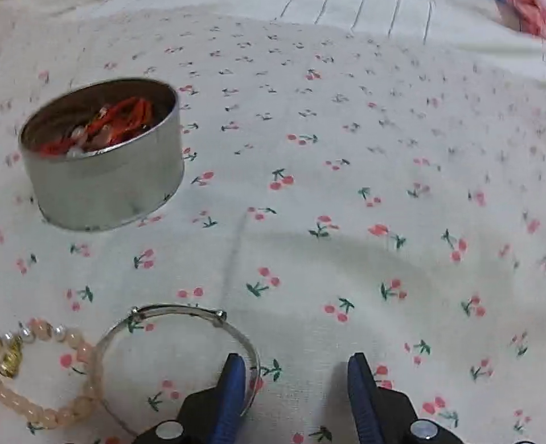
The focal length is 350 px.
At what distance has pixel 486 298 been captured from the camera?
0.143 m

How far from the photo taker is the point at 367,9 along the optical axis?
0.480 m

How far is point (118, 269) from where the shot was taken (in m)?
0.150

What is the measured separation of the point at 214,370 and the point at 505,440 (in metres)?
0.125

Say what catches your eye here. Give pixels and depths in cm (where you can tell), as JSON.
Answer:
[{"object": "cherry-print bedsheet", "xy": [409, 238], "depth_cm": 15.9}, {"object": "round metal tin", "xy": [103, 164], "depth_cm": 15.1}, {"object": "thin silver bangle", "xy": [176, 346]}, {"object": "pink bead bracelet", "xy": [36, 379]}]

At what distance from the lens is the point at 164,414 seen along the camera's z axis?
0.109 m

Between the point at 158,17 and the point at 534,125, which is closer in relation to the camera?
the point at 534,125

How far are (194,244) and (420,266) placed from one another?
10.5cm

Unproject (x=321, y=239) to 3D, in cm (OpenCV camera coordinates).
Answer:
(2.2, 0.8, 15.8)

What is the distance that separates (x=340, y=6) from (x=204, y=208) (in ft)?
1.576

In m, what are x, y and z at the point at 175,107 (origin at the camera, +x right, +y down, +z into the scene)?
(-0.053, -0.063, 0.178)

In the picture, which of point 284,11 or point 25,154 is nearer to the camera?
point 25,154

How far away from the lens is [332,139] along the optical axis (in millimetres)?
224

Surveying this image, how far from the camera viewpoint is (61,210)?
0.162 meters

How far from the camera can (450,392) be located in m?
0.118

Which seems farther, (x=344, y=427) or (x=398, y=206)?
(x=398, y=206)

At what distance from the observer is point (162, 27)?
1.265 feet

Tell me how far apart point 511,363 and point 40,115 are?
294mm
